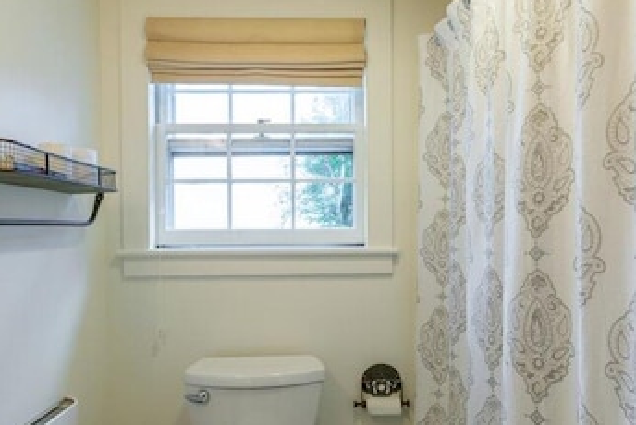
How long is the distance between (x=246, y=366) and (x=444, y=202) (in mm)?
879

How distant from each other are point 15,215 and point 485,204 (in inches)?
46.7

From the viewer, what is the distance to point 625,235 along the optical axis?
0.72 metres

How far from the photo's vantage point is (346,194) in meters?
2.00

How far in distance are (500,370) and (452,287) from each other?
44cm

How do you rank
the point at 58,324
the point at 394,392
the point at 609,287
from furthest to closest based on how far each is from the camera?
1. the point at 394,392
2. the point at 58,324
3. the point at 609,287

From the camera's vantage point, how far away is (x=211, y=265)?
1.84 m

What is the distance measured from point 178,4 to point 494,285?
1525mm

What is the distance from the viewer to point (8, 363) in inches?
48.6

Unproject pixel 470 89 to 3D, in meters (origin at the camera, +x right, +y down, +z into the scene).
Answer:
(0.41, -0.33, 1.37)

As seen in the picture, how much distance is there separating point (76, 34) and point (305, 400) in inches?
56.7

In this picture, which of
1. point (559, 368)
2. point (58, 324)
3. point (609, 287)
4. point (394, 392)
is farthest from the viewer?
point (394, 392)

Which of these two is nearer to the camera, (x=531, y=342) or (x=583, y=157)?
(x=583, y=157)

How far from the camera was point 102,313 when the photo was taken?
181 centimetres

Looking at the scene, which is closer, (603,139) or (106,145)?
(603,139)

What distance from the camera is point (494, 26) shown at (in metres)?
1.19

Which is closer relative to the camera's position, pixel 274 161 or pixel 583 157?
pixel 583 157

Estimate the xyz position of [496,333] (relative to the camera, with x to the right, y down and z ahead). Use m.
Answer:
(0.42, 0.28, 1.14)

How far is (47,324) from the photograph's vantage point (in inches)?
56.0

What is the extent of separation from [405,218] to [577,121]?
112 centimetres

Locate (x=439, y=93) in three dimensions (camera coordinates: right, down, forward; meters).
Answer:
(0.42, -0.40, 1.73)

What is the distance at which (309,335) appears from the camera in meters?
1.84

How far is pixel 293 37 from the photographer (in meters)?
1.89
